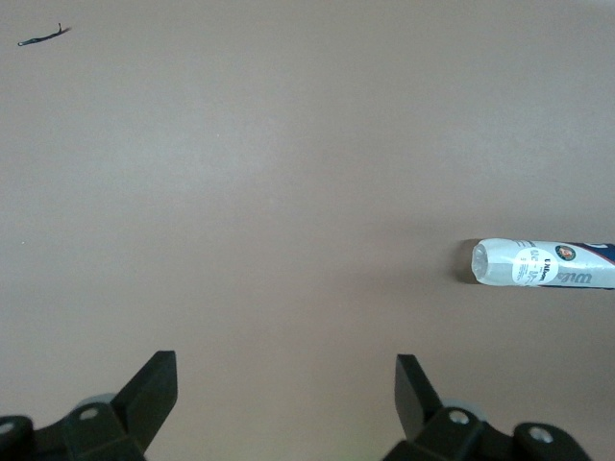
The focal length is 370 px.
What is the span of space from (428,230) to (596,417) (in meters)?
0.467

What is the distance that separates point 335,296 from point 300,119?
0.995 ft

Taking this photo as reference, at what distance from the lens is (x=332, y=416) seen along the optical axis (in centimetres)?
67.5

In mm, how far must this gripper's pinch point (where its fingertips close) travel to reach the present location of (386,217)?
492

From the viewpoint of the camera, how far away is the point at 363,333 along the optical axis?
654 millimetres

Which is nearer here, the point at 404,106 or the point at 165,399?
the point at 165,399

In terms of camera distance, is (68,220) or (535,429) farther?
(68,220)

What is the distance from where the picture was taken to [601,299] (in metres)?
0.644

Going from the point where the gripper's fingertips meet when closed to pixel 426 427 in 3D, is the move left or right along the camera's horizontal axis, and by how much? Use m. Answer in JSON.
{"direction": "right", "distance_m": 0.043}

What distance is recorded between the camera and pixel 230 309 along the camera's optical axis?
2.134 ft

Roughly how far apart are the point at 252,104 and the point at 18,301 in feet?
1.760

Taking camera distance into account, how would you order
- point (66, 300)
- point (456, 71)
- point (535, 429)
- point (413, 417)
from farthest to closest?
point (66, 300) → point (456, 71) → point (413, 417) → point (535, 429)

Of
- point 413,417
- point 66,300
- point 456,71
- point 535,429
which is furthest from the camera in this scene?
point 66,300

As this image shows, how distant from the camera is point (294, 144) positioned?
0.613 metres

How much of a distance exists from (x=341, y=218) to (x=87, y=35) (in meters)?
0.506

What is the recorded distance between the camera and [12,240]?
0.638 m

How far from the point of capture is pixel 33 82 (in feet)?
1.980

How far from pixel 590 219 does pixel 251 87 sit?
0.610m

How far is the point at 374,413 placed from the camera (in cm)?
67.3

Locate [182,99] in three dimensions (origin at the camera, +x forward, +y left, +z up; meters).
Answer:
(0.605, 0.210, 0.221)

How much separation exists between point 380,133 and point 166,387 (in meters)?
0.546

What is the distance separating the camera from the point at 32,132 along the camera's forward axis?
614 millimetres

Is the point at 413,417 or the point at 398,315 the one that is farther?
the point at 398,315

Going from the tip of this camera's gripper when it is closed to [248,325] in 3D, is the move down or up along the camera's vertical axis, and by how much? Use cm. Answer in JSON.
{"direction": "down", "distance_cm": 9.7}

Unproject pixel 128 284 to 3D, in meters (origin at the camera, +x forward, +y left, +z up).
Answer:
(0.647, 0.318, -0.087)

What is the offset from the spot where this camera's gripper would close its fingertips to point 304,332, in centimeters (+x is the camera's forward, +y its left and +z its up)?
(49.0, 0.1, -11.0)

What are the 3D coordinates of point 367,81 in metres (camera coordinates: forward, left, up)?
(0.599, -0.092, 0.248)
